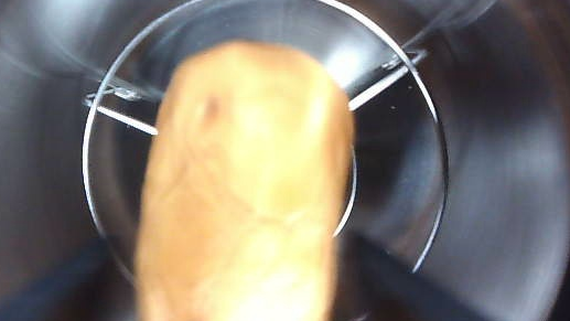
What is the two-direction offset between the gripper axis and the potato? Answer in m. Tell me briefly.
0.001m to the right and 0.019m up.
